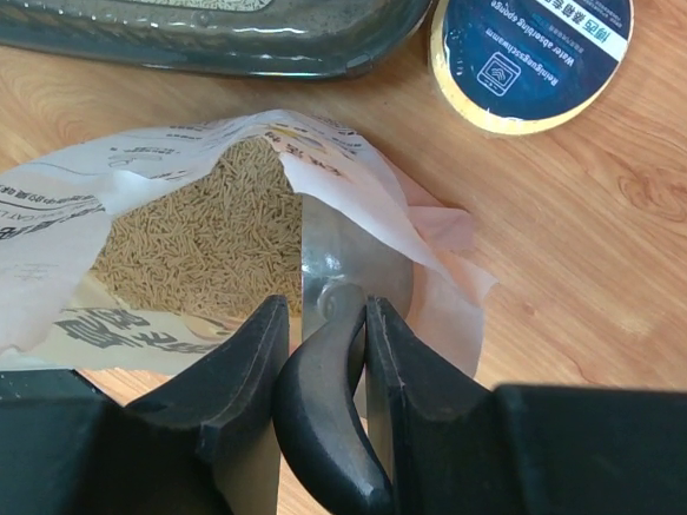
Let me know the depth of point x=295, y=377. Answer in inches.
4 in
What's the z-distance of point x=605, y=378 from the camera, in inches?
13 in
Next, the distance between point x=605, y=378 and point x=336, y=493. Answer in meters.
0.31 m
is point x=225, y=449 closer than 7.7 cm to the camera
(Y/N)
Y
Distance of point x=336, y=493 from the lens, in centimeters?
9 cm
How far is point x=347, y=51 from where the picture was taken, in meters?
0.26 m
